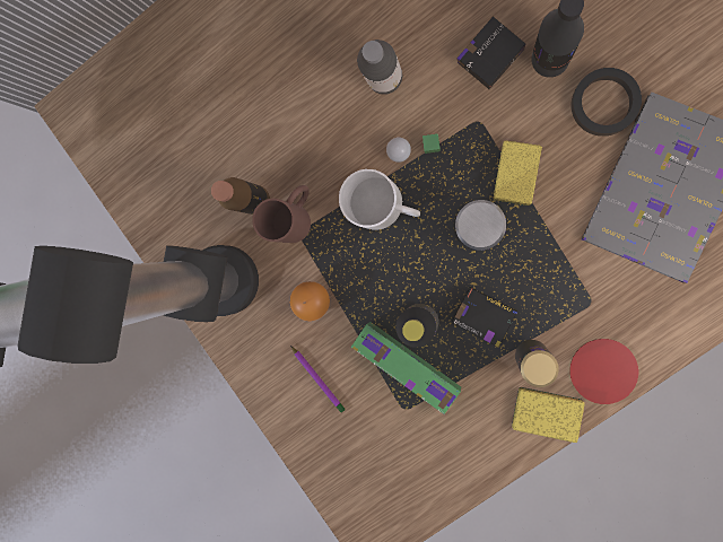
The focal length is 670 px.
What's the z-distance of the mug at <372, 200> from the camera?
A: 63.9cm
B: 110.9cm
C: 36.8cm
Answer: B
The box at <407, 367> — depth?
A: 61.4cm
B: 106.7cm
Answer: B
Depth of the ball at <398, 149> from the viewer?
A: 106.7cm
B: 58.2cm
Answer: A
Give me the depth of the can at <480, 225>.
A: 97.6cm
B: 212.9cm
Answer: A
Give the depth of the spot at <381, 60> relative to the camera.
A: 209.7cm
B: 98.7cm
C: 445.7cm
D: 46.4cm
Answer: B
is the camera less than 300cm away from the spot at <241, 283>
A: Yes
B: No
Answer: A
